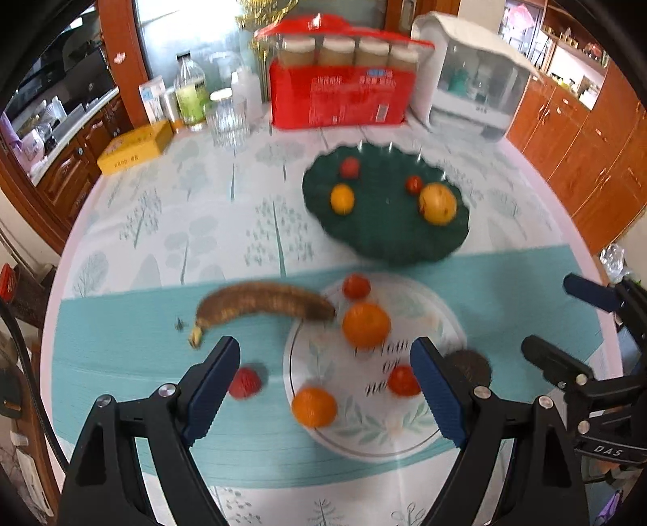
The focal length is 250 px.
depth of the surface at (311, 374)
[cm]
23.0 cm

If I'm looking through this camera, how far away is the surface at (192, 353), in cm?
23.2 cm

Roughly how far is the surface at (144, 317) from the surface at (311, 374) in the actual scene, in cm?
21.3 cm

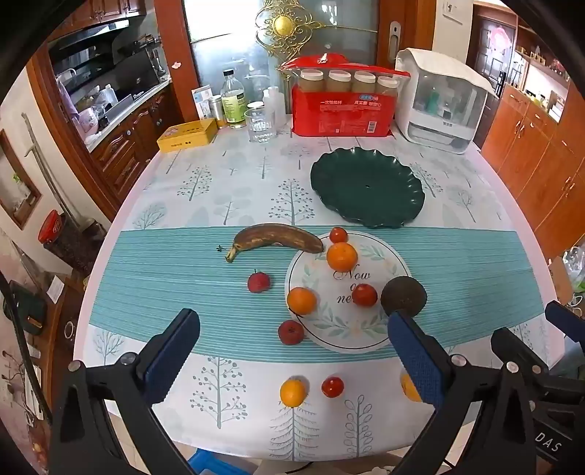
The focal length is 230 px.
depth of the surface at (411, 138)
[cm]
55.1 cm

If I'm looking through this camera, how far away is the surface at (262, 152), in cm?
53.7 cm

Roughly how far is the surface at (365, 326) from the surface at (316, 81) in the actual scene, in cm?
52.1 cm

